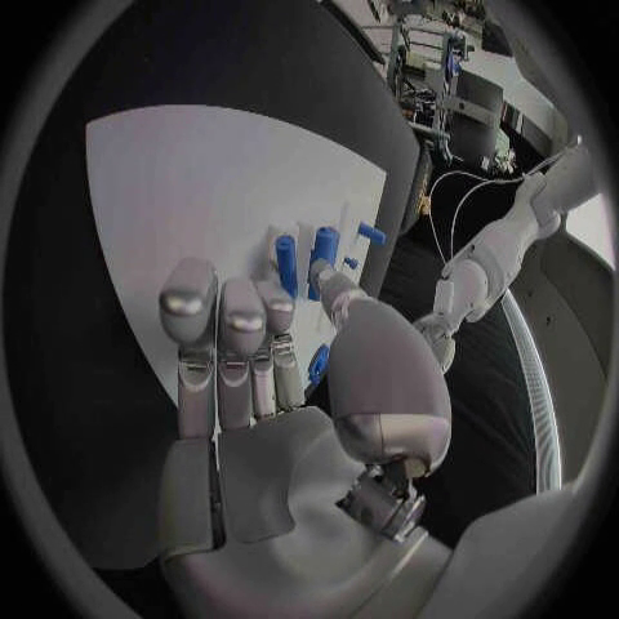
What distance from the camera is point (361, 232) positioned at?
251 mm

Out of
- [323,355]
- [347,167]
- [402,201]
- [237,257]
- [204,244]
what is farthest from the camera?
[402,201]

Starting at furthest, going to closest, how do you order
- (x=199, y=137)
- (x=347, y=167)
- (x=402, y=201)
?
(x=402, y=201) → (x=347, y=167) → (x=199, y=137)

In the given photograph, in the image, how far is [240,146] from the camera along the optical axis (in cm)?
8.5

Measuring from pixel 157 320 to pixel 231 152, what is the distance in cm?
9.5

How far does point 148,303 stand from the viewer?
79 millimetres

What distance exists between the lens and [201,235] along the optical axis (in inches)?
3.64

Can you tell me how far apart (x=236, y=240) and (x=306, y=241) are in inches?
3.13

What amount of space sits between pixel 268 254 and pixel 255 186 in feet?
0.157

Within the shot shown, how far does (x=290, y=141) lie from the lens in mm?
109

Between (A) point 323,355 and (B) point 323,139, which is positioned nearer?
(B) point 323,139

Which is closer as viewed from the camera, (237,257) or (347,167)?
(237,257)

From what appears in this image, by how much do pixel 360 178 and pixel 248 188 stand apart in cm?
17.4

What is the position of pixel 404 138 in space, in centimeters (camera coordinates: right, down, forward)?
(22.9, -31.3, 28.7)

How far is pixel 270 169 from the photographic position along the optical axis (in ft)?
0.357

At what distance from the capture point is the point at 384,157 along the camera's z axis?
0.246 m

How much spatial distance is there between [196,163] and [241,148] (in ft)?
0.098

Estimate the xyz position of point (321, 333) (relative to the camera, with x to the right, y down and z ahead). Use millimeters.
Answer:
(32, 37, 320)

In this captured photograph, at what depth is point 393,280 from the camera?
5.218 ft

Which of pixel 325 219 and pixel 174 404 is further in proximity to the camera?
pixel 325 219

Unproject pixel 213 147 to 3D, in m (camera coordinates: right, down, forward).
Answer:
(-0.052, -0.073, 0.074)

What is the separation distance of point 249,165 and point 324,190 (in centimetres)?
9.0

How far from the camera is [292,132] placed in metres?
0.106
